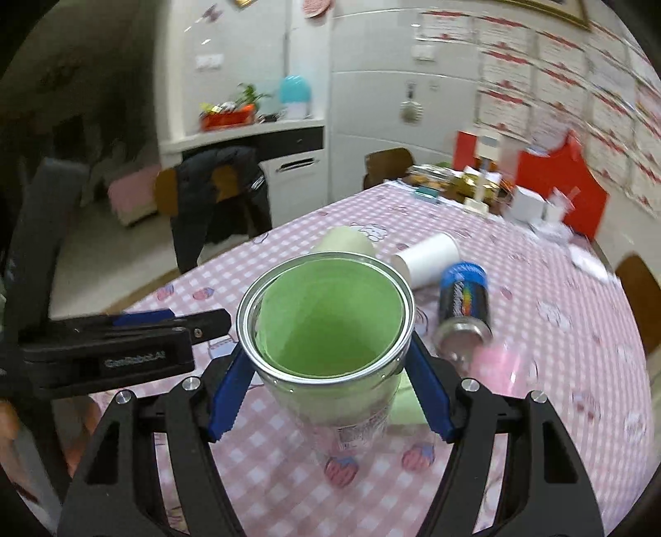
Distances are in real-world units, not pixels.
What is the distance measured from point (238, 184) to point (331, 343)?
3.201 feet

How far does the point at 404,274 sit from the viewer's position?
0.326 meters

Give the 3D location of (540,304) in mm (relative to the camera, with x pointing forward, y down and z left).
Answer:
(317, 59, -354)

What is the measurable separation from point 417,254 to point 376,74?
1219mm

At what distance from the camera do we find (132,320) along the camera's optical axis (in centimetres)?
15.1

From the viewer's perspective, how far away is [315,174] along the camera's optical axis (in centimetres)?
147.3

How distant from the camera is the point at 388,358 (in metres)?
0.085

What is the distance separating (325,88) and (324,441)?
5.238 feet

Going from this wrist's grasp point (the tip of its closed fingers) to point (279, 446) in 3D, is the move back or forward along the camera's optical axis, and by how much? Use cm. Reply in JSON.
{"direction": "forward", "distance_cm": 4.7}

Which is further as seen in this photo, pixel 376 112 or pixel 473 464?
pixel 376 112

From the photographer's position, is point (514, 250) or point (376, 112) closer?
point (514, 250)

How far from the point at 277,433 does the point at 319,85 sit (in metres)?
1.619

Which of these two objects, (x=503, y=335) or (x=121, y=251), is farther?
(x=121, y=251)

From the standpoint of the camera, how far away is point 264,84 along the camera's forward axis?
47.92 inches

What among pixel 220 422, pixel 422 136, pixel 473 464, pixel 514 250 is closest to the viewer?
pixel 473 464

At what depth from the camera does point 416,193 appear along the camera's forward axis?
662 mm

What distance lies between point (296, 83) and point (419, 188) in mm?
1085

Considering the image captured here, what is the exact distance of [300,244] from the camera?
44.2cm

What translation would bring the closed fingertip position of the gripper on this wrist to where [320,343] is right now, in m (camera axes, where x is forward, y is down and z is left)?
(0.016, 0.007, 0.007)

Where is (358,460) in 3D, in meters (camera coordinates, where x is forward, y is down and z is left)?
(0.168, 0.159, -0.024)

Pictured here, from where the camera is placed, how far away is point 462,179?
0.717m

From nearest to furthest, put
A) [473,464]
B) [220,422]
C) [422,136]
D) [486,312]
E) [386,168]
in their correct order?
[473,464]
[220,422]
[486,312]
[386,168]
[422,136]

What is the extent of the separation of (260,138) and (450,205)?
928 mm

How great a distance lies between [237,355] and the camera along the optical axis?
9.5 cm

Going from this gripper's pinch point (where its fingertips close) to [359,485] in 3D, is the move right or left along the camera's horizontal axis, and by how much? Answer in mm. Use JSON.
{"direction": "right", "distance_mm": 22}

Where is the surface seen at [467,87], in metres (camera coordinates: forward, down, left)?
(0.795, -0.807, -0.611)

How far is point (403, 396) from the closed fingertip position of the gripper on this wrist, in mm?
93
